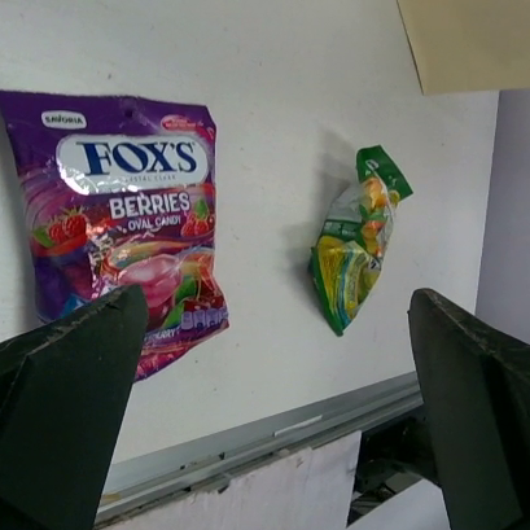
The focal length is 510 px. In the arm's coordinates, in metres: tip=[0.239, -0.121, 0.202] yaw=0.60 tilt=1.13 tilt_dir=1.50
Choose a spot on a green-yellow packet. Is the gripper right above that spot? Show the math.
Green-yellow packet: pixel (350, 248)
Going straight down, the gripper lands at: (0, 251)
Offset right in the picture ~ 0.253 m
Offset up in the picture ~ -0.016 m
Picture right, in the arm's axes = (cos(yaw), sin(yaw)) = (cos(0.60), sin(0.60)) = (0.825, 0.565)
Picture up, in the arm's axes = (-sin(yaw), cos(yaw)) = (-0.565, 0.825)
Move = offset right * picture right + offset up * picture up = 0.253 * (0.825, 0.565) + (-0.016) * (-0.565, 0.825) = (0.218, 0.130) m
New position = tip + move = (0.239, -0.121) + (0.218, 0.130) = (0.457, 0.009) m
Length of the move = sqrt(0.218**2 + 0.130**2) = 0.254 m
Lined up (within 0.02 m)? 0.254 >= 0.02, so no
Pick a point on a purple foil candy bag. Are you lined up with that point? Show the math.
Purple foil candy bag: pixel (114, 167)
Going straight down, the gripper lands at: (0, 251)
Offset right in the picture ~ 0.050 m
Offset up in the picture ~ 0.045 m
Picture right, in the arm's axes = (cos(yaw), sin(yaw)) = (cos(0.60), sin(0.60)) = (0.825, 0.565)
Picture up, in the arm's axes = (-sin(yaw), cos(yaw)) = (-0.565, 0.825)
Move = offset right * picture right + offset up * picture up = 0.050 * (0.825, 0.565) + 0.045 * (-0.565, 0.825) = (0.016, 0.065) m
New position = tip + move = (0.239, -0.121) + (0.016, 0.065) = (0.255, -0.056) m
Length of the move = sqrt(0.016**2 + 0.065**2) = 0.067 m
Lined up (within 0.02 m)? 0.067 >= 0.02, so no
